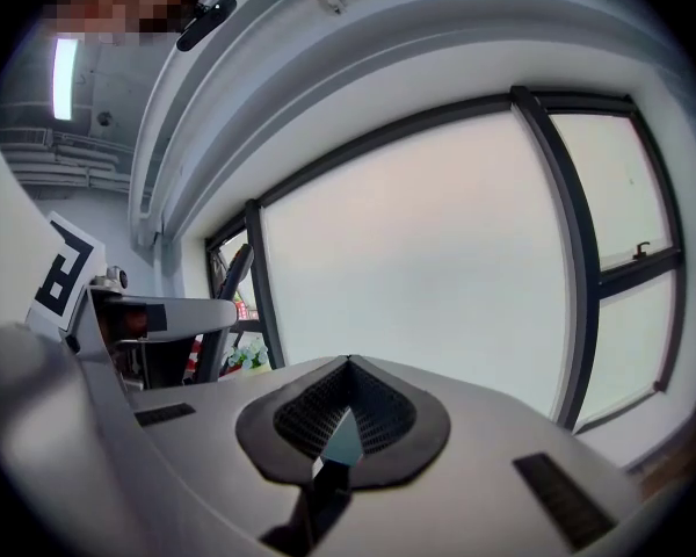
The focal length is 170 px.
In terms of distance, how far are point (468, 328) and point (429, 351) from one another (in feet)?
0.627

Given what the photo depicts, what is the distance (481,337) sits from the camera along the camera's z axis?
59.9 cm

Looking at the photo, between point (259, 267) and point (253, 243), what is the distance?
17.0 centimetres

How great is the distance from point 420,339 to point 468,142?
0.897 meters

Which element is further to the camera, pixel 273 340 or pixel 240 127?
pixel 273 340

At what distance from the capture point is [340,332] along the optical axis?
91.8cm

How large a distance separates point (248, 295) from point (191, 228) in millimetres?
797

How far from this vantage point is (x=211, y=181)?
0.939 meters

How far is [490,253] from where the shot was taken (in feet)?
1.856

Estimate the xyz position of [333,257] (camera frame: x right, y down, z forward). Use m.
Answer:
(-0.076, -0.112, 0.906)

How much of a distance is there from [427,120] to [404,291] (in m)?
0.783

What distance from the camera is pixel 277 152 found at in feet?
2.334

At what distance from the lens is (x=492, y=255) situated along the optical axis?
562 mm

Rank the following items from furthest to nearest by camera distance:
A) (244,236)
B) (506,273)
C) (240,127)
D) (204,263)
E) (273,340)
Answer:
1. (204,263)
2. (244,236)
3. (273,340)
4. (240,127)
5. (506,273)

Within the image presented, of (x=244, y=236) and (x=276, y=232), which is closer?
(x=276, y=232)

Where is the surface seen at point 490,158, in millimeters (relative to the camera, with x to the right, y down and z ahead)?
(589, -492, 512)

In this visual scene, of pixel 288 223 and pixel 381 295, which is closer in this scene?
pixel 381 295

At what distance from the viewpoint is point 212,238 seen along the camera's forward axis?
1.499 m

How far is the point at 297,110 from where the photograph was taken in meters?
0.535

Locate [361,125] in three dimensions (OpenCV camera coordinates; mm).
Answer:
(60, -700, 646)

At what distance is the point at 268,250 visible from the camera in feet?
3.765

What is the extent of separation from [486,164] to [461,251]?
39.2 cm

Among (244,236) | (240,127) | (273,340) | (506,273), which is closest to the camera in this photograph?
(506,273)
